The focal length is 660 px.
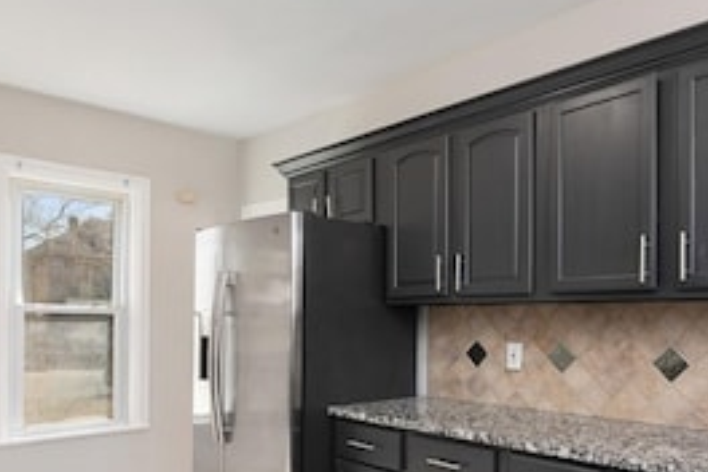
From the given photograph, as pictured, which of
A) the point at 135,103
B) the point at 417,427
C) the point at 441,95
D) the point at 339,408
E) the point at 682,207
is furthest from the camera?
the point at 135,103

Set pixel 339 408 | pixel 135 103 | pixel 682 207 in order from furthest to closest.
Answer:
1. pixel 135 103
2. pixel 339 408
3. pixel 682 207

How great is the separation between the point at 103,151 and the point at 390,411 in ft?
8.66

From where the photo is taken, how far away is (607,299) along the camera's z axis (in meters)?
2.35

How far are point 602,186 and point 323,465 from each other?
1728 millimetres

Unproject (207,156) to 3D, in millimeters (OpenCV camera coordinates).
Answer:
(-1023, -516, 4927)

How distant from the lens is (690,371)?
7.85 ft

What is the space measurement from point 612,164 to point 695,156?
298 mm

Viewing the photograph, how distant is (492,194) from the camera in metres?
2.81

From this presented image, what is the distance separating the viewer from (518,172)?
8.90ft

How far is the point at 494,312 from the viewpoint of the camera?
3178 mm

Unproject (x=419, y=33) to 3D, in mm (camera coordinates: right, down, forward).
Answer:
(326, -914, 3248)

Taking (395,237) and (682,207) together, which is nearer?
(682,207)

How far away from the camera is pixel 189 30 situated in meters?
3.26

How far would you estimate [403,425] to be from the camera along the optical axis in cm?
263

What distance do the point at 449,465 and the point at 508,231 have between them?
98cm

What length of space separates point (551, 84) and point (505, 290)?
822mm

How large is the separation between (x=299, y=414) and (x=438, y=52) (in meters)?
1.92

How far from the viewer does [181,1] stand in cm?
298

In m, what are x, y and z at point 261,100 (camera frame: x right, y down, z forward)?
(-0.54, -0.78, 4.22)

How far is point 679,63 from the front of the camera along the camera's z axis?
2236mm

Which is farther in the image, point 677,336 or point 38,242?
point 38,242
